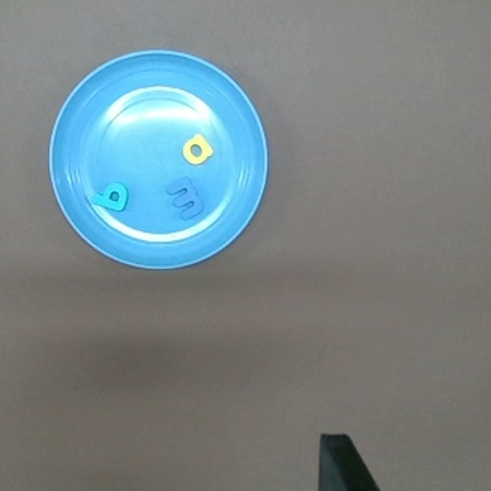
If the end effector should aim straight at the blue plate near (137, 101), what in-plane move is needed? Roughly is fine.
Adjust 4 centimeters left and 15 centimeters up.
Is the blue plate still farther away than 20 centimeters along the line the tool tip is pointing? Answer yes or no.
yes
